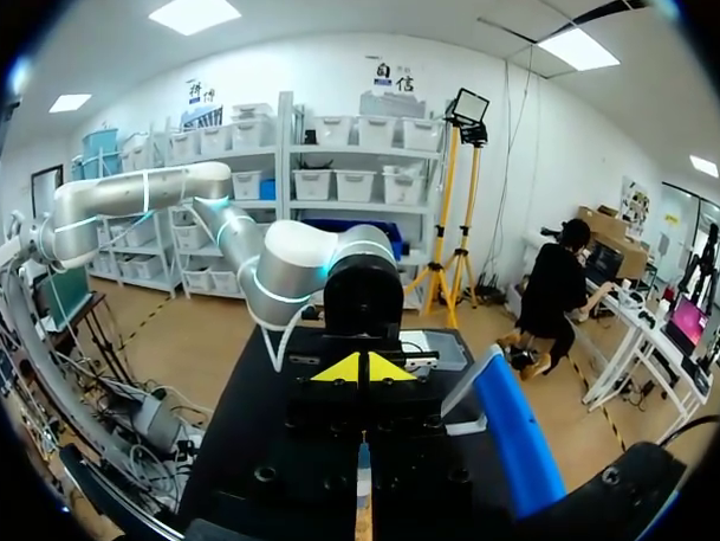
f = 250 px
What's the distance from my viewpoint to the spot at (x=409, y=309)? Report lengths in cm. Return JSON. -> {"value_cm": 225}
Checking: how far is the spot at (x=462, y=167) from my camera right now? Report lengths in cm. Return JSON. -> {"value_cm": 207}
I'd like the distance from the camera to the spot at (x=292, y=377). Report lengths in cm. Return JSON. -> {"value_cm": 60}
